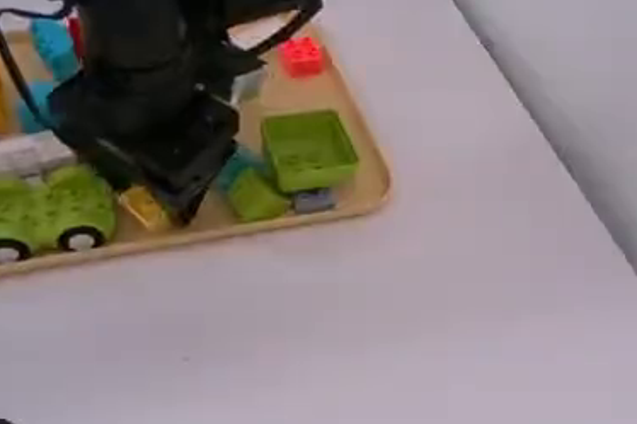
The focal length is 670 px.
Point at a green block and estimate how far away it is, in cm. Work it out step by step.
Pixel: (310, 150)
Edges: (267, 157), (350, 143)
Size in pixels = √((350 - 267)² + (157 - 143)²) = 84 px
Actual size ≈ 6.4 cm
Depth = focal length × actual size / size in pixels = 670 × 6.4 / 84 = 51.0 cm
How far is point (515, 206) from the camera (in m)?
0.56
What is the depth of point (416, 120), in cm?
61.2
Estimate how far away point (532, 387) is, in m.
0.45
